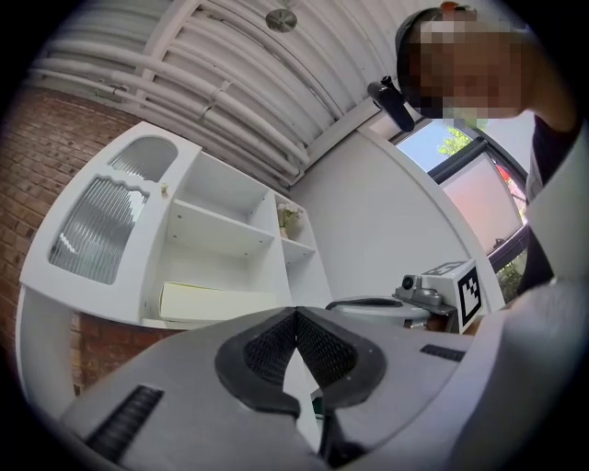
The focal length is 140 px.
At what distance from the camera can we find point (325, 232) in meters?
1.184

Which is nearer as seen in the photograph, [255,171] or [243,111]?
[243,111]

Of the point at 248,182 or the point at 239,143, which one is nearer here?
the point at 248,182

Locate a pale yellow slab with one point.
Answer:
(222,301)

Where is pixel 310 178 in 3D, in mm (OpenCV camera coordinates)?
(171, -633, 1515)

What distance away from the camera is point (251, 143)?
102.0cm

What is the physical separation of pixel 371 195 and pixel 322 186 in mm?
523

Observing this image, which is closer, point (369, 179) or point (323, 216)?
point (369, 179)

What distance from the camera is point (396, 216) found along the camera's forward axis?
0.817 metres

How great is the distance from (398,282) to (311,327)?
90.1 centimetres

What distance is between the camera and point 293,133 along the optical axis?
1398 millimetres

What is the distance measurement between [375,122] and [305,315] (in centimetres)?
175.5

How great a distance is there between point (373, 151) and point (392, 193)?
1.617ft

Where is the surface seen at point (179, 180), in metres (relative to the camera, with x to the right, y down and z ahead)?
(-0.359, -0.167, 0.344)

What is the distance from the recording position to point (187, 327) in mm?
214

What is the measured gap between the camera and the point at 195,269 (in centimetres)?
48.7

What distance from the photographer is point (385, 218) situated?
86.9 centimetres

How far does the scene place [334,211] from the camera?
1.179 m
